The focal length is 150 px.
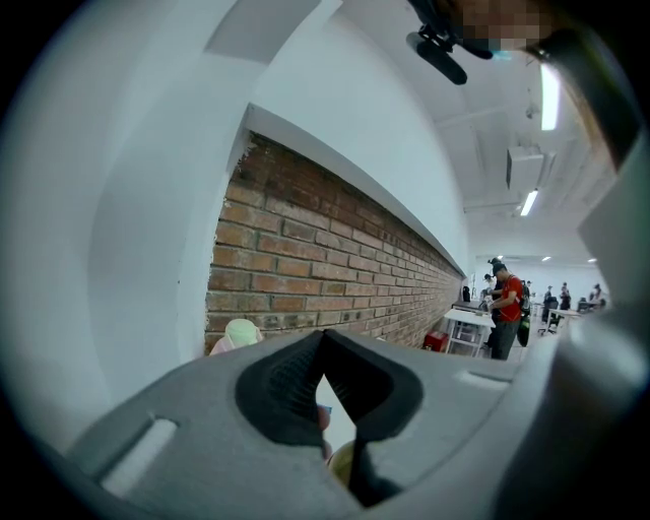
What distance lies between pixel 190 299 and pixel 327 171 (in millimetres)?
574

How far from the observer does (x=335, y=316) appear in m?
0.587

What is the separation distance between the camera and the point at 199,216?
21.9cm

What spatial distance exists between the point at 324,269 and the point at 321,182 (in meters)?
0.319

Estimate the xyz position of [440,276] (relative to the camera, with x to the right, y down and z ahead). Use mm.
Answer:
(1451, 237, 1662)

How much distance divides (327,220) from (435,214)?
87.2cm

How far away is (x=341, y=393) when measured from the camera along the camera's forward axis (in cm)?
8.2

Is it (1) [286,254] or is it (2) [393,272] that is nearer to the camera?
(1) [286,254]

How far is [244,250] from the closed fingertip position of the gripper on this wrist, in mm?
360

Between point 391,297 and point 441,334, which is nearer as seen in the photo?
point 391,297

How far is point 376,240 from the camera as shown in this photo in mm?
738

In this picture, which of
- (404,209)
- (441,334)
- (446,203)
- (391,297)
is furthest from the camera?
(441,334)

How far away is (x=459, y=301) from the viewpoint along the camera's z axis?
3404 millimetres

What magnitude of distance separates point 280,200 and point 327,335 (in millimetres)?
432

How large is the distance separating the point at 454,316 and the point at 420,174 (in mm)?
1830

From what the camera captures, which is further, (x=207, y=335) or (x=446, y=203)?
(x=446, y=203)

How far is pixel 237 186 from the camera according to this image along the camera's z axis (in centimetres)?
35.9

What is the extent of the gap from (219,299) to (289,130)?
0.461 metres

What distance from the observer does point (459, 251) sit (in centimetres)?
197.4

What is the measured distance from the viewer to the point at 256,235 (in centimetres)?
40.0

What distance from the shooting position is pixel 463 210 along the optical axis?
2530mm

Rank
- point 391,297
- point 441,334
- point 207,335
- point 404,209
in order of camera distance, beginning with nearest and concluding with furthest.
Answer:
point 207,335, point 404,209, point 391,297, point 441,334

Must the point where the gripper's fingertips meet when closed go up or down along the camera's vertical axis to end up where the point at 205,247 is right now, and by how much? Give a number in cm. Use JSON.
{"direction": "up", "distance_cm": 7.8}

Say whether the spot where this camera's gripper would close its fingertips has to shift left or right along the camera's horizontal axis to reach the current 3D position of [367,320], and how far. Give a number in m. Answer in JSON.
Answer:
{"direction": "right", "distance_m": 0.201}

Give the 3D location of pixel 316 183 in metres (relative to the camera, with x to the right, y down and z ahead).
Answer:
(-0.031, -0.265, 0.511)

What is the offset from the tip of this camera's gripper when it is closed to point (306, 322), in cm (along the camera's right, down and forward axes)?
(-7.3, 17.0, 39.4)

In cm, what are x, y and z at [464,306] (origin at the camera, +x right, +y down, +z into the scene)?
(323.8, 112.2, 274.7)
